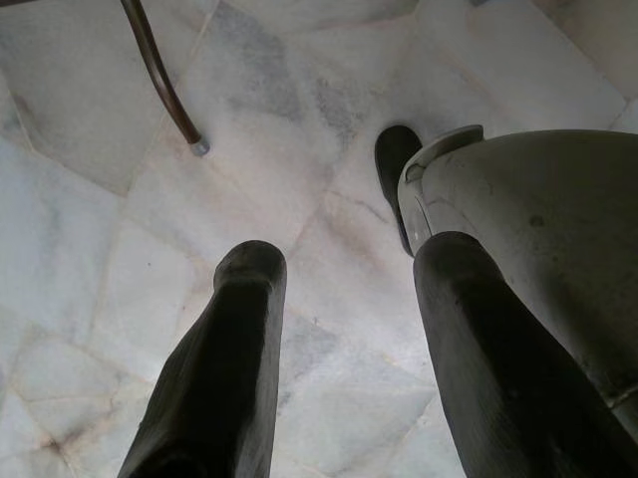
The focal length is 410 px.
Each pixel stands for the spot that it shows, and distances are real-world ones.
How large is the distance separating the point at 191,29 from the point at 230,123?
141mm

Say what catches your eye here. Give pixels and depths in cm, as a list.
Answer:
- pale stone floor [121, 248]: 64.0 cm

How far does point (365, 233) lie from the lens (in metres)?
0.595

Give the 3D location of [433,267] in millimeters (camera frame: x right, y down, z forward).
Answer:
(24, 7, 88)

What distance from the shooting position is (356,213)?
1.938ft

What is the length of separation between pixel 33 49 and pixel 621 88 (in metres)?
0.824

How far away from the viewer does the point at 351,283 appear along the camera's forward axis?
0.614 metres

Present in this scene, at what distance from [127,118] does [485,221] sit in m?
0.607

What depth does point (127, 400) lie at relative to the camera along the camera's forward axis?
0.698 m

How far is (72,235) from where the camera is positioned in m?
0.644

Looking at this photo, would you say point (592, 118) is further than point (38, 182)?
No

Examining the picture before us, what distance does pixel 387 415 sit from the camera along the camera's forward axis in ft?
2.137

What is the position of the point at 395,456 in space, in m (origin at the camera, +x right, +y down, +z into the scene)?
(0.122, 0.362, 0.664)

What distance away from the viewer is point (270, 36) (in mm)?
569

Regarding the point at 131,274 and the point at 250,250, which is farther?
the point at 131,274

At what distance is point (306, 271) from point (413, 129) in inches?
10.09

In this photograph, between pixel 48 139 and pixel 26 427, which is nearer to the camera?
pixel 48 139

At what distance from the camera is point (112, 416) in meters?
0.707
